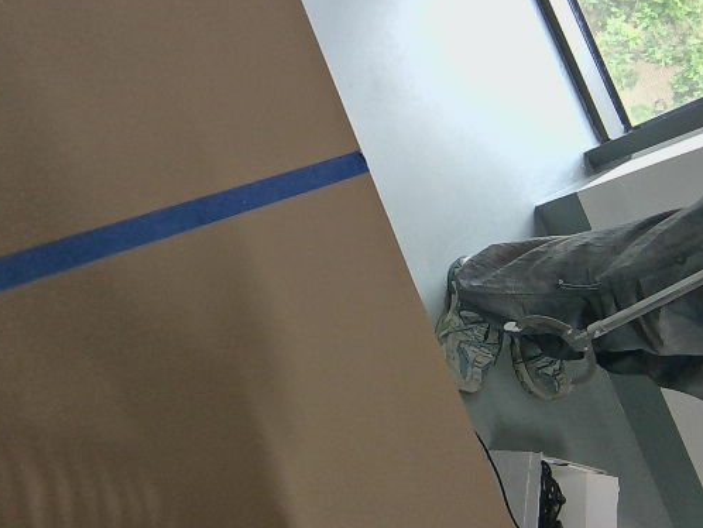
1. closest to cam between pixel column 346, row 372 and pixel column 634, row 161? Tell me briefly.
Pixel column 346, row 372, it seems.
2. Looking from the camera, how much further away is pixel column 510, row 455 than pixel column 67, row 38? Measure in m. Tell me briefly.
1.085 meters behind.
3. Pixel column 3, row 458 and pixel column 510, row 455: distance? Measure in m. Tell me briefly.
Estimated: 1.234 meters.
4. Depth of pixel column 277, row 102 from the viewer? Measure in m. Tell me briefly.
That's 0.260 meters.
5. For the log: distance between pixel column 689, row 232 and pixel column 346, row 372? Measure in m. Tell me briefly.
approx 0.844 meters
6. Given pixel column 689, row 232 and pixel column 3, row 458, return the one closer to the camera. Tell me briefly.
It's pixel column 3, row 458.
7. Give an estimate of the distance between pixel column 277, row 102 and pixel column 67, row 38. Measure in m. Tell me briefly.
They're about 0.081 meters apart.
